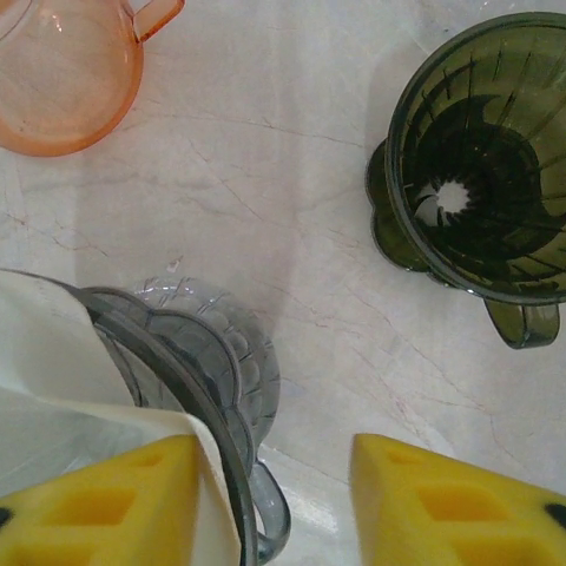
(1) If I crop the image to keep only what lies left of the gripper, will the orange pitcher still be in the crop?
Solution: yes
(2) When listing objects in order starting from the image's left edge, does the dark green dripper come before or after the gripper?
Solution: after
(3) If you tore the picture into two strips with a vertical tear separating the dark green dripper from the orange pitcher, which strip would the orange pitcher be on, the right or left strip?
Solution: left
